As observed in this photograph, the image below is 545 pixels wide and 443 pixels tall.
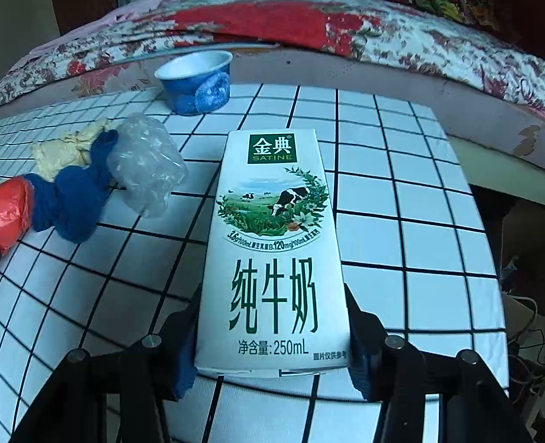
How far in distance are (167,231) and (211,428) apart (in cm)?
12.5

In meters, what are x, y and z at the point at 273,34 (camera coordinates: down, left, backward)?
(-0.258, -0.001, -0.307)

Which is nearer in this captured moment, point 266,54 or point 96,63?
point 266,54

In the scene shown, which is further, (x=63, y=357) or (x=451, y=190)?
(x=451, y=190)

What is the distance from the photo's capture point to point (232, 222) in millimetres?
109

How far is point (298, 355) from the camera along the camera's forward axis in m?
0.08

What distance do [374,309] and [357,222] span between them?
5.9cm

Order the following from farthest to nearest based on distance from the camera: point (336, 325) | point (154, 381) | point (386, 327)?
point (386, 327) > point (336, 325) > point (154, 381)

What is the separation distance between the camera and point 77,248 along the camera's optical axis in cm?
16.4

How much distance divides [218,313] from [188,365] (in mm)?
21

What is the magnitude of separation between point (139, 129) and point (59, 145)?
135 mm

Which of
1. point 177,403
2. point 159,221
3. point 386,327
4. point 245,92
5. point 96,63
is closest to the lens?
point 177,403

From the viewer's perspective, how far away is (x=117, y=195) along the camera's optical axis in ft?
0.64

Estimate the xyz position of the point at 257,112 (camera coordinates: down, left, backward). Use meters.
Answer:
(-0.111, 0.015, -0.258)

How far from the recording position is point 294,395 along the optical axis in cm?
10.7

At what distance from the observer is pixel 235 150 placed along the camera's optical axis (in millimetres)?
139

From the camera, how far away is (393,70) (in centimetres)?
30.2

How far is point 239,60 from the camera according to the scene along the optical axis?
1.098ft

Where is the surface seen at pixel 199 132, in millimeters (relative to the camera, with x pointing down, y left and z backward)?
(-85, 70, -242)

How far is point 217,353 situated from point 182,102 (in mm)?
249

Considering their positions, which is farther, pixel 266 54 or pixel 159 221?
pixel 266 54

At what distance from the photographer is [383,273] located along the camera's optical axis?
14.4 centimetres

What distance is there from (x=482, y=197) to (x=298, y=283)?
83.8 centimetres
